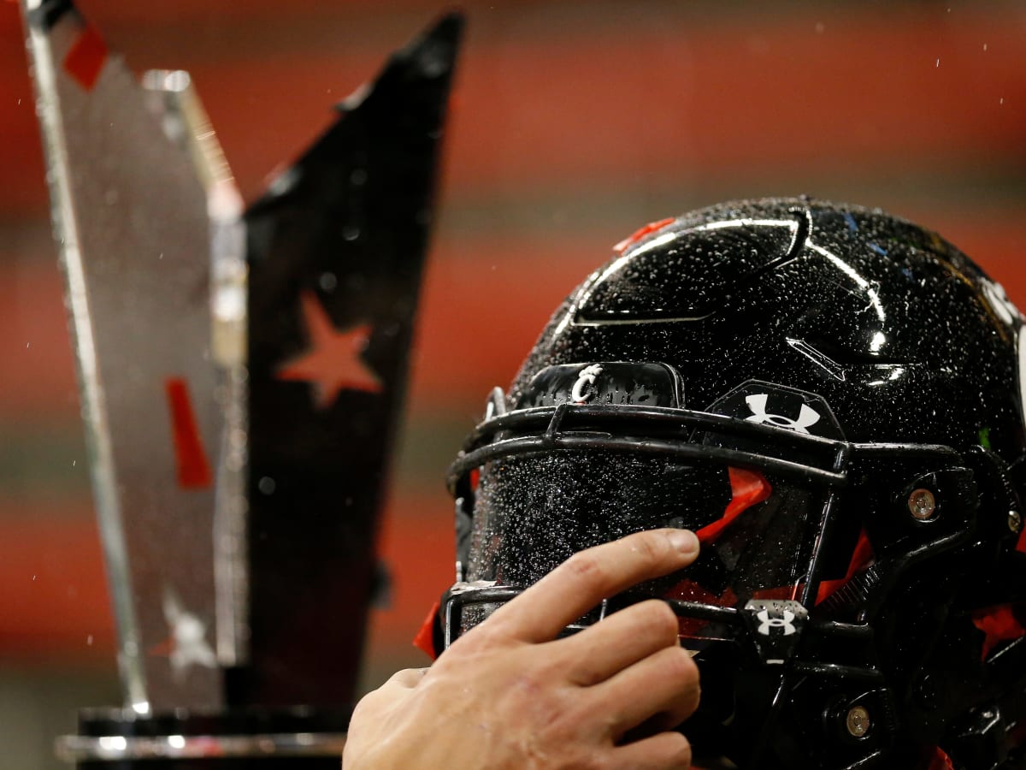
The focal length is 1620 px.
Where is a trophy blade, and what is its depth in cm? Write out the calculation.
Location: (333, 369)
Endpoints: (281, 702), (435, 25)
Apparent size = √((435 − 281)² + (702 − 25)²) = 694 px
Real size ≈ 37.0 cm
Distance = focal length × real size ÷ apparent size = 1620 × 37.0 ÷ 694 = 86.4 cm
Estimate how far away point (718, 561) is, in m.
0.60
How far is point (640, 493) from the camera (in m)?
0.61
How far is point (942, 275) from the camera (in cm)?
65.4
